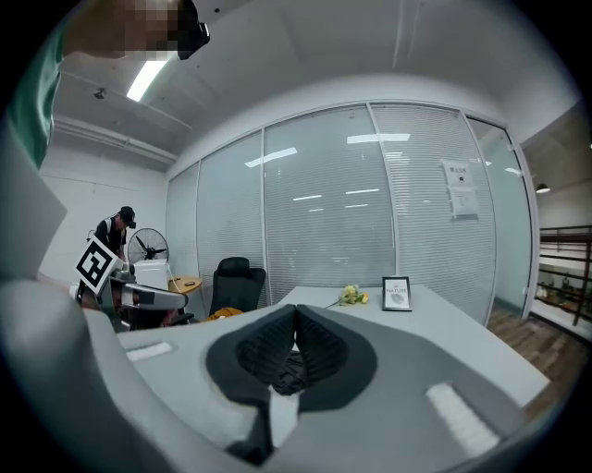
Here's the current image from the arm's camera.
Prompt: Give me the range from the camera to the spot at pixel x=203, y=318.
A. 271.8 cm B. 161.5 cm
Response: B. 161.5 cm

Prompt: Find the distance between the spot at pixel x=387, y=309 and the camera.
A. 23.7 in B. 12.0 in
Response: A. 23.7 in

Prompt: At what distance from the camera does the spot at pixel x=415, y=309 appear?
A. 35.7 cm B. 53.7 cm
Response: B. 53.7 cm

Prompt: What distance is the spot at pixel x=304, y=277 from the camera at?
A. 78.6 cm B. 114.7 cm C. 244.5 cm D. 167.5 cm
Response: B. 114.7 cm

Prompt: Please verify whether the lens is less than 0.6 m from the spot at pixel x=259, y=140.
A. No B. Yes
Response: A. No

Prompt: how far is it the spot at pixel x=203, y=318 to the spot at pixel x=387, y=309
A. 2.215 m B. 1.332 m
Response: A. 2.215 m

